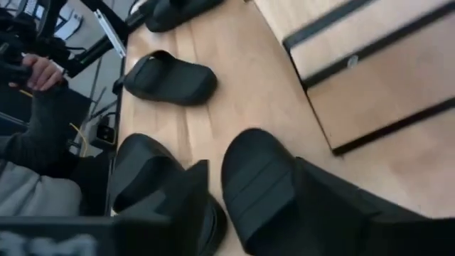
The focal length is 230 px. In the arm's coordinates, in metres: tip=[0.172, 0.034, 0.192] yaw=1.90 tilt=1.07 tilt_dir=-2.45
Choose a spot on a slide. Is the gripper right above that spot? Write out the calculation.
Slide: pixel (259, 188)
Where the gripper would land: (339, 236)
Error right in the image ≈ -0.057 m
Error up in the image ≈ 0.043 m
Image right, in the arm's axes = (cos(yaw), sin(yaw)) = (cos(1.90), sin(1.90)) = (-0.323, 0.946)
Image up, in the arm's axes = (-sin(yaw), cos(yaw)) = (-0.946, -0.323)
Move = error right * image right + error up * image up = -0.057 * (-0.323, 0.946) + 0.043 * (-0.946, -0.323) = (-0.022, -0.068) m
New position = tip + move = (0.172, 0.034) + (-0.022, -0.068) = (0.150, -0.034) m
Length of the move = sqrt((-0.022)^2 + (-0.068)^2) = 0.071 m
Lined up (within 0.02 m)? 0.071 >= 0.02, so no
